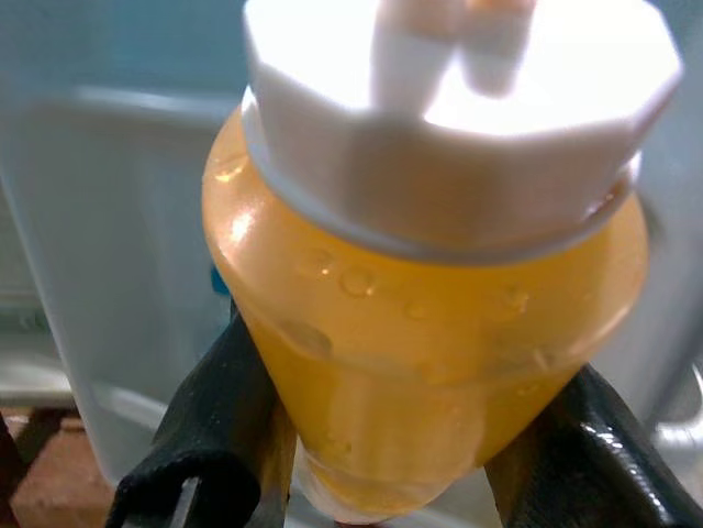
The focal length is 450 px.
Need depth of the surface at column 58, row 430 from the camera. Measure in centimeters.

53.7 cm

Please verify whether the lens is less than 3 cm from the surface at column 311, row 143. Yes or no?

No

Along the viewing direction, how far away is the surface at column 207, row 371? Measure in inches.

2.5 in

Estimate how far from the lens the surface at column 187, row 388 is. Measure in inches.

2.4 in

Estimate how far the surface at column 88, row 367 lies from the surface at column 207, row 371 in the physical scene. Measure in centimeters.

32.4 cm

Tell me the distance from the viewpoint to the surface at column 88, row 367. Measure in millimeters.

329 mm

